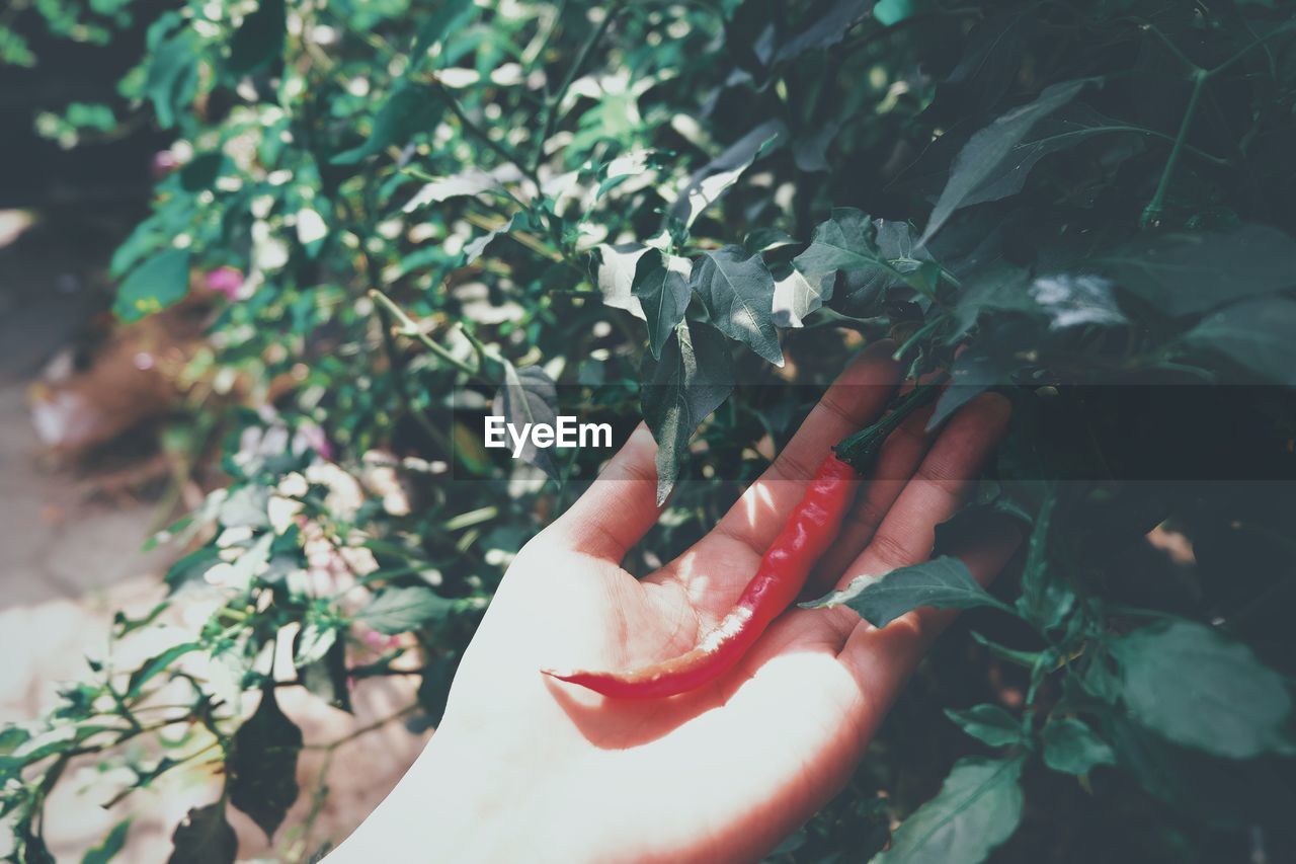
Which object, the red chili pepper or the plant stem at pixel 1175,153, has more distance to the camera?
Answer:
red chili pepper
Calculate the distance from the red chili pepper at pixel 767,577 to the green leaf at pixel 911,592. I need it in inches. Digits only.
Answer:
3
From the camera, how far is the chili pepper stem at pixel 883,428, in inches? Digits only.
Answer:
11
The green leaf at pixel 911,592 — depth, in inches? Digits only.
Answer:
9
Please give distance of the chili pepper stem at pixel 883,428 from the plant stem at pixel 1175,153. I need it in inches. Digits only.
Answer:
4
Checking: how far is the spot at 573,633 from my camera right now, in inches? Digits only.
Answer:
11
